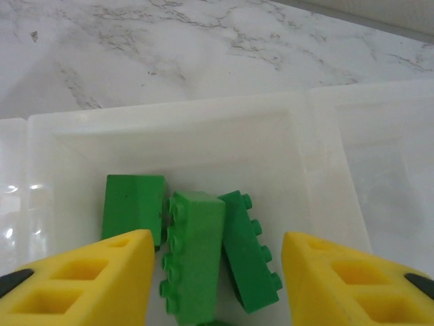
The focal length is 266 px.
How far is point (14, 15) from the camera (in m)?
0.206
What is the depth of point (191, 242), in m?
0.133
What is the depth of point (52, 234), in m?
0.099
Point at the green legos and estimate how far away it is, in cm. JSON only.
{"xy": [196, 251], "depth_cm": 13.4}
